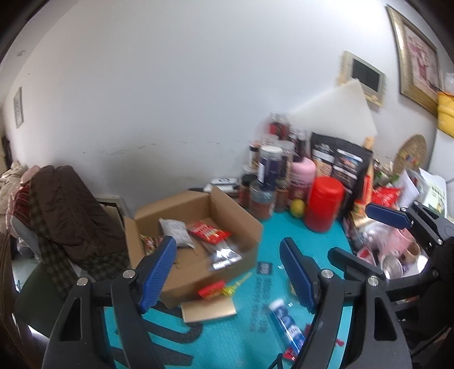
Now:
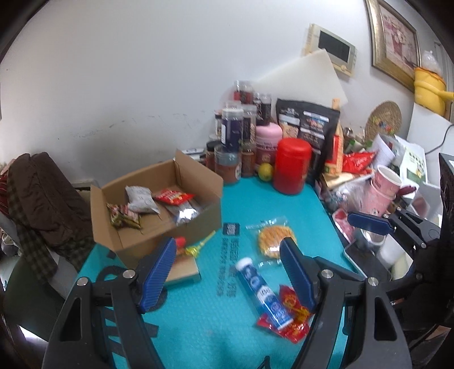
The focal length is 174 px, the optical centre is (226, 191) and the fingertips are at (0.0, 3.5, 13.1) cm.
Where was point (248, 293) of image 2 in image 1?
[277, 329]
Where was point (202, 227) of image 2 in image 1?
[239, 268]
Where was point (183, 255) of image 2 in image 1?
[221, 295]
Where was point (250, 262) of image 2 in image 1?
[282, 303]
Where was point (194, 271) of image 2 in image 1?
[231, 311]
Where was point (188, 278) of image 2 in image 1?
[225, 317]
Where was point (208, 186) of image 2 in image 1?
[246, 228]
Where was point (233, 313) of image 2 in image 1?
[262, 346]
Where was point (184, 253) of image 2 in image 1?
[222, 293]
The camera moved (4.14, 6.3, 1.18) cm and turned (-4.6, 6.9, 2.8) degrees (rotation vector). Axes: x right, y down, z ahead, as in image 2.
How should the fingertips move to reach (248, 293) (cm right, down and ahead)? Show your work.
Same point in image 1: (277, 329)
Lens distortion: too large to triangulate
Depth ≈ 27.0 cm
Right of the camera ≈ 4.0 cm
Down from the camera ≈ 17.9 cm
Offset = (right, down, depth) − fingertips = (4.0, 17.9, 27.0) − (0.0, 3.5, 13.1) = (4.0, 14.4, 13.9) cm
If I closed now, would that point be between the fingertips? no
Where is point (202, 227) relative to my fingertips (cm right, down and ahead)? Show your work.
Same point in image 1: (239, 268)
Lens distortion: too large to triangulate
Depth ≈ 34.4 cm
Right of the camera = (x − centre x) × depth / focal length = (202 − 226) × 34.4 / 174 = -4.7 cm
Down from the camera = (y − centre y) × depth / focal length = (227 − 191) × 34.4 / 174 = 7.1 cm
Offset = (right, down, depth) − fingertips = (-4.7, 7.1, 34.4) − (0.0, 3.5, 13.1) = (-4.7, 3.6, 21.3) cm
If I closed now, would that point be between the fingertips? no
